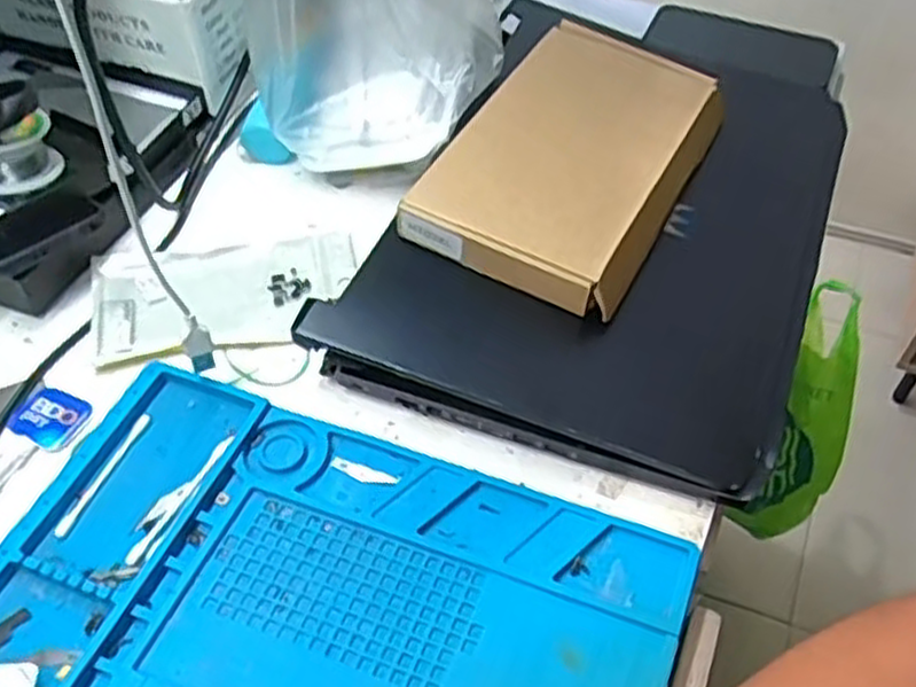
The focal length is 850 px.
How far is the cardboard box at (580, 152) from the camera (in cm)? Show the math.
Edges: (629, 43), (495, 281)
Physical span ≈ 17.3 cm
Span in the image = √((629 - 495)² + (281 - 43)²) = 273 px
Depth = focal length × physical span / span in the image = 850 × 17.3 / 273 = 53.9 cm
